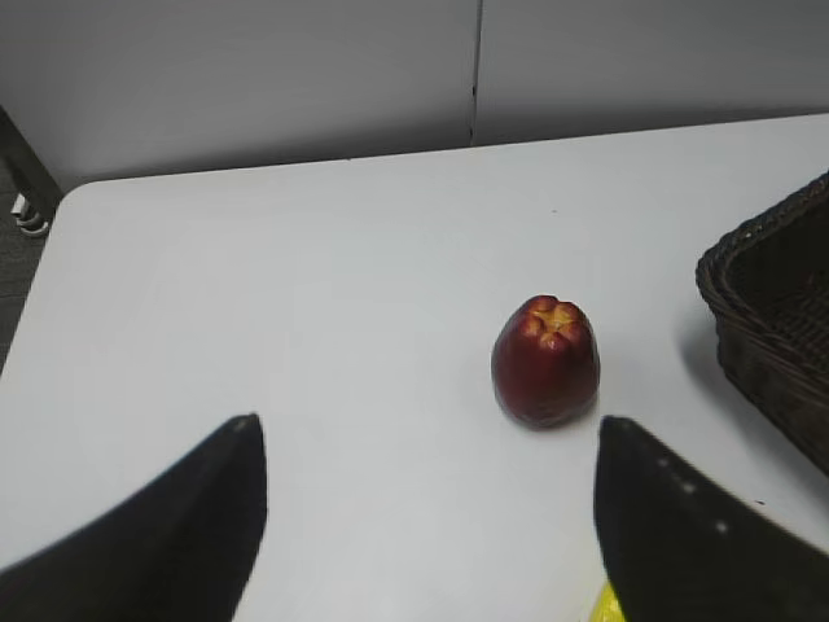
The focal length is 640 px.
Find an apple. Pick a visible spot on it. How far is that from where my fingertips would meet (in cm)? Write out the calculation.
Where the fingertips would meet: pixel (426, 457), depth ≈ 12.0 cm
Apple: pixel (544, 362), depth ≈ 38.7 cm
Ahead = object depth - fingertip depth = 38.7 - 12.0 = 26.7 cm
Right of the fingertips ≈ 7.7 cm
Down from the fingertips ≈ 1.2 cm
Total distance = √(ahead² + right² + down²) = √(26.7² + 7.7² + 1.2²) = 27.8 cm
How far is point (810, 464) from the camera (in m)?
0.413
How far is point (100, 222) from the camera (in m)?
0.563
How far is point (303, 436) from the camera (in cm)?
44.0
